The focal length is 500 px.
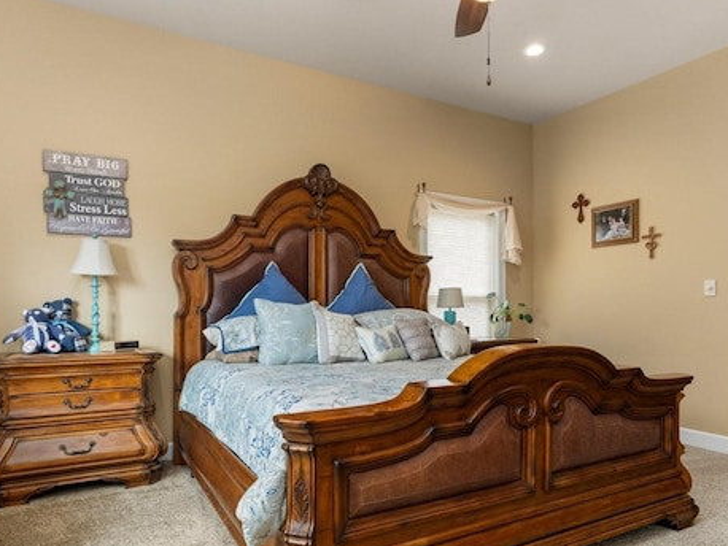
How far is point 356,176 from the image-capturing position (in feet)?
14.0

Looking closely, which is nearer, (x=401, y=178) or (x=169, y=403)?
(x=169, y=403)

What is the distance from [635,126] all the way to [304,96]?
281 cm

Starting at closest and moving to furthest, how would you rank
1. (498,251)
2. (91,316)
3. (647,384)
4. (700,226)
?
1. (647,384)
2. (91,316)
3. (700,226)
4. (498,251)

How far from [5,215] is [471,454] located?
304 cm

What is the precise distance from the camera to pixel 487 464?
5.79 feet

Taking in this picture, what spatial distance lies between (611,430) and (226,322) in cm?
231

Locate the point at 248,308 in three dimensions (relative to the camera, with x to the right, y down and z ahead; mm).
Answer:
(-812, 260, 3471)

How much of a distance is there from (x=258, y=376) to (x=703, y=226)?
3524 millimetres

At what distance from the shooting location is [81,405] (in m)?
2.76

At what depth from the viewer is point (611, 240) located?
4502 mm

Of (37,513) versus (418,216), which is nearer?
(37,513)

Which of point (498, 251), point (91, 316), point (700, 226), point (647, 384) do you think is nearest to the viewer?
point (647, 384)

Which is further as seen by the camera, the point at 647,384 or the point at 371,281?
the point at 371,281

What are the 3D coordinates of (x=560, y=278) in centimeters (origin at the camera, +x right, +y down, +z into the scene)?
(196, 7, 499)

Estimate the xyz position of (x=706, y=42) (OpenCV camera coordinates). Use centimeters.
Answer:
(245, -164, 374)

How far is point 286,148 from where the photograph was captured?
397cm

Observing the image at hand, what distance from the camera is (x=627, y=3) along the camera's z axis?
3.26 m

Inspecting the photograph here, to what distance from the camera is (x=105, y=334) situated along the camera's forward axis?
10.6ft

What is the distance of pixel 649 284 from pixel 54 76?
464 cm

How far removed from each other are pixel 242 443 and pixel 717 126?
4030mm

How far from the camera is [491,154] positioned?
5.06 meters

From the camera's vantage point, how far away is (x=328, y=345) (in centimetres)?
308
